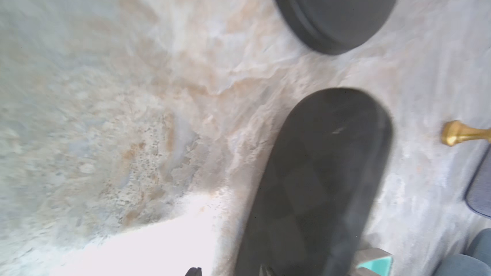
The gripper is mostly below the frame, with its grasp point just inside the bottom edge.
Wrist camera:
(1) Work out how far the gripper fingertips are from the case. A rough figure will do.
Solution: 6cm
